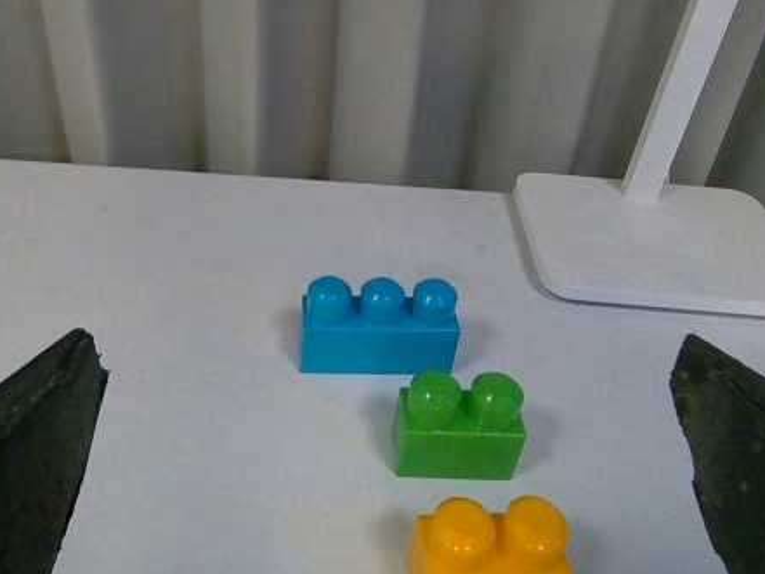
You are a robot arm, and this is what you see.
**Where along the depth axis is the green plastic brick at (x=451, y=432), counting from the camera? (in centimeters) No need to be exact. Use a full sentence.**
In this image, the depth of the green plastic brick at (x=451, y=432) is roughly 35 cm.

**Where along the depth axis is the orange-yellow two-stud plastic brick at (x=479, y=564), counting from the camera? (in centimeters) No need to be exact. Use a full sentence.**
In this image, the depth of the orange-yellow two-stud plastic brick at (x=479, y=564) is roughly 29 cm.

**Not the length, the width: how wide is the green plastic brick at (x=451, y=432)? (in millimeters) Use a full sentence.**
To grasp the green plastic brick at (x=451, y=432), the gripper must open about 66 mm.

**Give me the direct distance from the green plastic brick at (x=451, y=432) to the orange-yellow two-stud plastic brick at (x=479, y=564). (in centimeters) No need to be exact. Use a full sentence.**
The distance of the green plastic brick at (x=451, y=432) from the orange-yellow two-stud plastic brick at (x=479, y=564) is about 8 cm.

